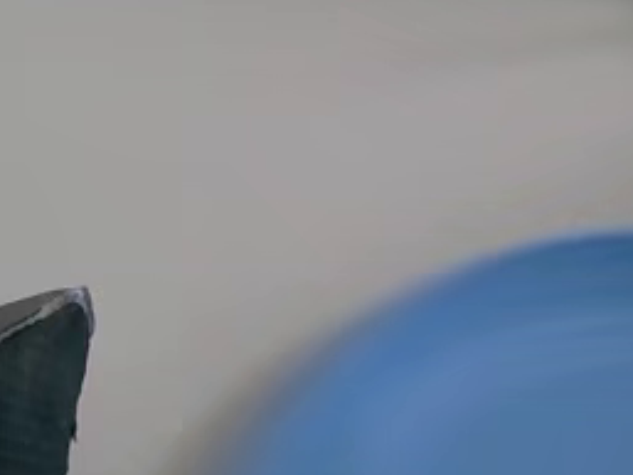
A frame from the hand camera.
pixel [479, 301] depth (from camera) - 9.0 in
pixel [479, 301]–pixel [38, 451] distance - 6.1 in
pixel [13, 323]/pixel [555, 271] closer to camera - pixel [13, 323]
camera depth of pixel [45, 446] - 3.5 in
